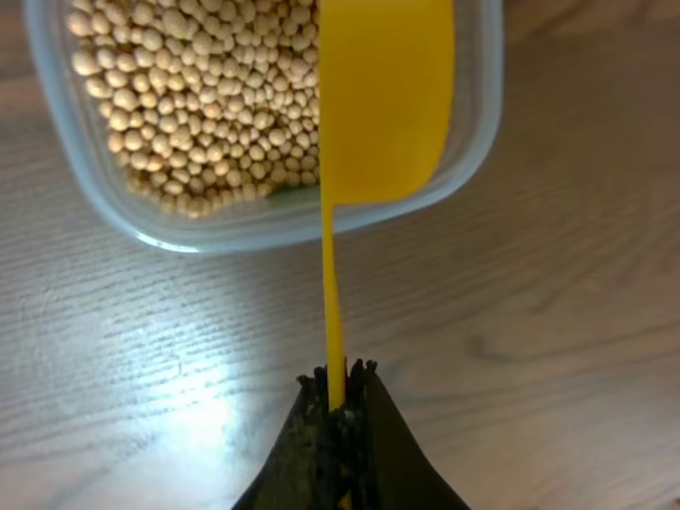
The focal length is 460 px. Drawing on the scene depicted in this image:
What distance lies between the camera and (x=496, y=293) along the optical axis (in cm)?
31.2

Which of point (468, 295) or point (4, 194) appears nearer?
point (4, 194)

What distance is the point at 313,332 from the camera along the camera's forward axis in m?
0.279

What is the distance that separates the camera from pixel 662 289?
36.1cm

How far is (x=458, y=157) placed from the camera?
0.189 metres

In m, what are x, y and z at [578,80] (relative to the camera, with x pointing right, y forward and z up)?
(0.145, 0.281, 0.107)

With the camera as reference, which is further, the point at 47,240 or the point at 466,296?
the point at 466,296

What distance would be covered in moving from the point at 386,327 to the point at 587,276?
0.157 metres

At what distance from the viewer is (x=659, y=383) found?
398 millimetres

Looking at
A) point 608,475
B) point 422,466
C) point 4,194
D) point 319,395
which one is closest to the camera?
point 422,466

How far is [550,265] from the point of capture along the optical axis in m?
0.319

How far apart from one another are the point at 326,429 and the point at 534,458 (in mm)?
369

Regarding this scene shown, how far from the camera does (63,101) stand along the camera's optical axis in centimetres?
14.1

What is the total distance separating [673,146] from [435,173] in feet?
0.768

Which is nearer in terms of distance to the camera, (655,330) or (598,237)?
(598,237)

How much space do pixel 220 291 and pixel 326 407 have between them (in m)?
0.182

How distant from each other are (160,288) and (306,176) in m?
0.105

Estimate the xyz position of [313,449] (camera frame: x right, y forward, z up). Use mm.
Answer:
(-4, 69, -29)

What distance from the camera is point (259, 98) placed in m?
0.177

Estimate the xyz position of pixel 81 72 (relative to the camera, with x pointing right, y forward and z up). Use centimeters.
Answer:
(-8.4, 14.7, 5.9)

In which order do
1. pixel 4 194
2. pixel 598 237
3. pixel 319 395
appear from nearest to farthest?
pixel 319 395 → pixel 4 194 → pixel 598 237

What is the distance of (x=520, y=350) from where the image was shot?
0.336 m

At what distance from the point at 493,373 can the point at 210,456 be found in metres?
0.202
